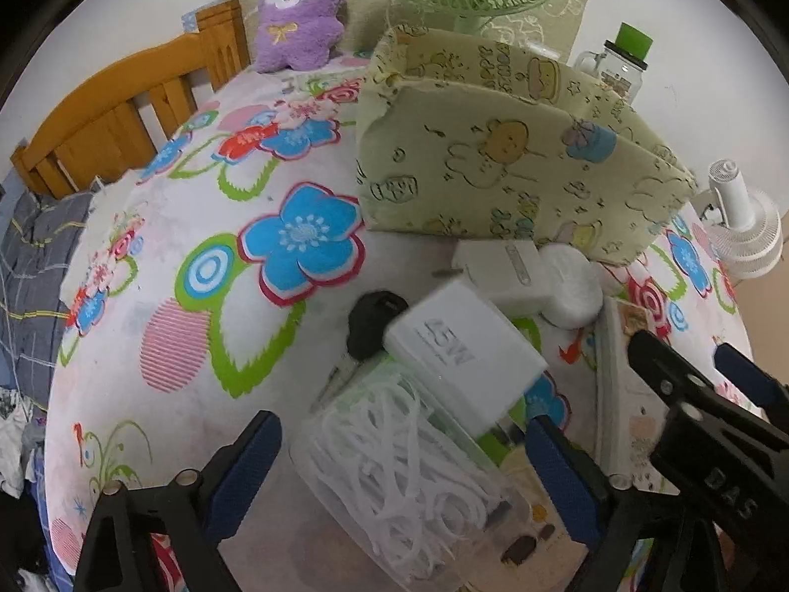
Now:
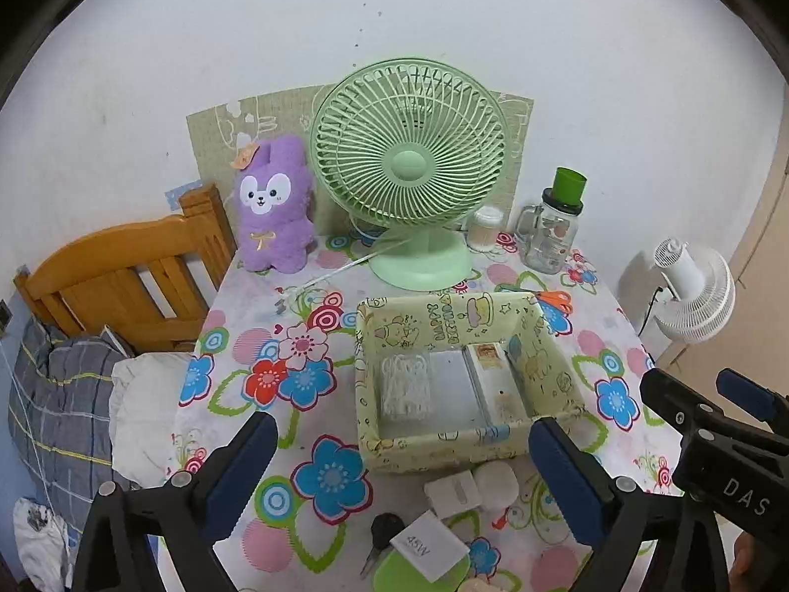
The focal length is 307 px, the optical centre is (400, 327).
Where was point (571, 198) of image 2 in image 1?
[636, 52]
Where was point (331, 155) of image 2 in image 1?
out of view
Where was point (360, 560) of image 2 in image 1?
[317, 380]
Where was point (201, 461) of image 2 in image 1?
[134, 234]
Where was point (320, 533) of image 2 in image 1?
[259, 322]
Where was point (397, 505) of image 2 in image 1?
[402, 280]
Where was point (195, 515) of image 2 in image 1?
on the gripper
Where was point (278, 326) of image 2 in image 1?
[280, 101]
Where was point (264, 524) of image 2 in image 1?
[179, 307]
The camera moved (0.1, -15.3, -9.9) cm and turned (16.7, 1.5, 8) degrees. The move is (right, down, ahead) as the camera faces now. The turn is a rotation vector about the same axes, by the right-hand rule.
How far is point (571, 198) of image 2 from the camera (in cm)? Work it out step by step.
In image 1: (636, 52)
Lens distortion: too large to triangulate
Depth by eye ≈ 40.4 cm
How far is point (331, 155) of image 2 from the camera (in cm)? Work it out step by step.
In image 1: out of view, so can't triangulate
Depth by eye ≈ 29.1 cm
